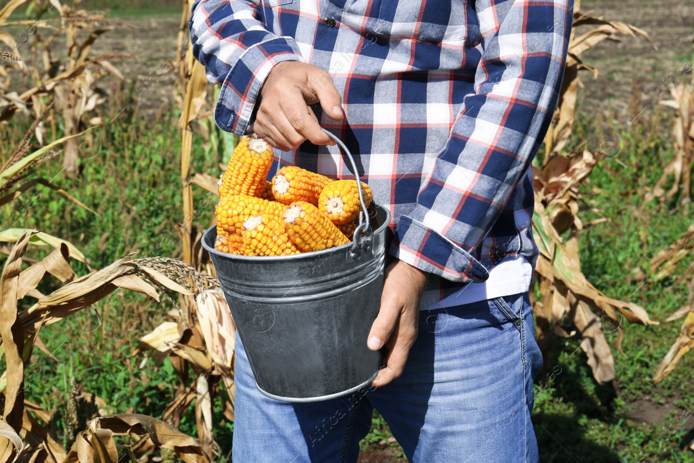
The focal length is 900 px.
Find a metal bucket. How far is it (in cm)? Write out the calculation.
Position in the image: (309, 312)
Edges: (273, 398), (350, 154)
Size in the image = sqrt((350 - 273)^2 + (398 - 154)^2) = 256 px
Actual size: about 36.0 cm
Depth = focal length * actual size / size in the image = 900 * 36.0 / 256 = 126.6 cm
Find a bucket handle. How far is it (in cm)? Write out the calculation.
Position in the image: (363, 213)
Edges: (334, 134), (357, 259)
Size in the image = sqrt((357 - 334)^2 + (259 - 134)^2) = 127 px
Actual size: about 17.1 cm
Depth = focal length * actual size / size in the image = 900 * 17.1 / 127 = 121.2 cm
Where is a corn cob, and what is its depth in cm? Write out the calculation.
Position in the image: (243, 211)
Edges: (216, 216), (284, 205)
Size in the image = sqrt((284 - 216)^2 + (216 - 205)^2) = 69 px
Actual size: about 9.6 cm
Depth = focal length * actual size / size in the image = 900 * 9.6 / 69 = 125.2 cm
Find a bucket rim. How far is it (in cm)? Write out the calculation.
Position in the image: (290, 256)
Edges: (210, 253), (388, 225)
Size in the image = sqrt((388 - 210)^2 + (253 - 225)^2) = 180 px
Actual size: about 24.9 cm
Depth = focal length * actual size / size in the image = 900 * 24.9 / 180 = 124.5 cm
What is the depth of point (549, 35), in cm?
126.0
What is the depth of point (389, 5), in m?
1.32
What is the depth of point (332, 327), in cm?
127.0
